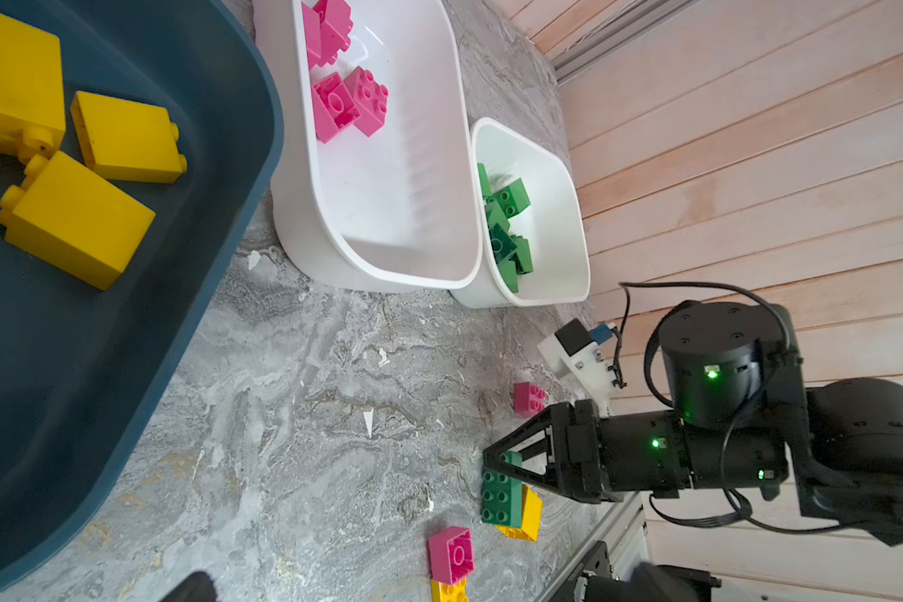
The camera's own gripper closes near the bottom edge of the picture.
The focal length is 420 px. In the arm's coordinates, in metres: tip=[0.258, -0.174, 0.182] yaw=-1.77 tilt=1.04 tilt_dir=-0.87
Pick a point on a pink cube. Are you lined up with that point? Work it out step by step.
Pink cube: pixel (451, 545)
Going straight down, the gripper lands at: (162, 532)
Offset right in the image ≈ 0.208 m
Offset up in the image ≈ -0.026 m
Image right, in the arm's axes = (cos(yaw), sin(yaw)) = (cos(-1.77), sin(-1.77)) = (-0.198, -0.980)
Image up, in the arm's axes = (-sin(yaw), cos(yaw)) = (0.980, -0.198)
Move = offset right · image right + offset up · image up = 0.208 · (-0.198, -0.980) + (-0.026) · (0.980, -0.198) = (-0.067, -0.199) m
New position = tip + move = (0.258, -0.174) + (-0.067, -0.199) = (0.191, -0.373) m
Distance to move = √((-0.067)² + (-0.199)²) = 0.210 m
Lined up (within 0.02 m)? 0.210 ≥ 0.02, so no
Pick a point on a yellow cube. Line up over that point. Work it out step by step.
Yellow cube: pixel (3, 55)
Going straight down, the gripper lands at: (162, 532)
Offset right in the image ≈ -0.092 m
Offset up in the image ≈ 0.170 m
Image right, in the arm's axes = (cos(yaw), sin(yaw)) = (cos(-1.77), sin(-1.77)) = (-0.198, -0.980)
Image up, in the arm's axes = (-sin(yaw), cos(yaw)) = (0.980, -0.198)
Move = offset right · image right + offset up · image up = -0.092 · (-0.198, -0.980) + 0.170 · (0.980, -0.198) = (0.185, 0.056) m
New position = tip + move = (0.258, -0.174) + (0.185, 0.056) = (0.443, -0.118) m
Distance to move = √(0.185² + 0.056²) = 0.193 m
Lined up before the move (within 0.02 m)? 0.193 ≥ 0.02, so no
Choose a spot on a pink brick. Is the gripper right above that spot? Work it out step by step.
Pink brick: pixel (334, 110)
Going straight down, the gripper lands at: (162, 532)
Offset right in the image ≈ 0.061 m
Offset up in the image ≈ 0.257 m
Image right, in the arm's axes = (cos(yaw), sin(yaw)) = (cos(-1.77), sin(-1.77)) = (-0.198, -0.980)
Image up, in the arm's axes = (-sin(yaw), cos(yaw)) = (0.980, -0.198)
Move = offset right · image right + offset up · image up = 0.061 · (-0.198, -0.980) + 0.257 · (0.980, -0.198) = (0.240, -0.111) m
New position = tip + move = (0.258, -0.174) + (0.240, -0.111) = (0.498, -0.285) m
Distance to move = √(0.240² + (-0.111)²) = 0.264 m
Lined up (within 0.02 m)? 0.264 ≥ 0.02, so no
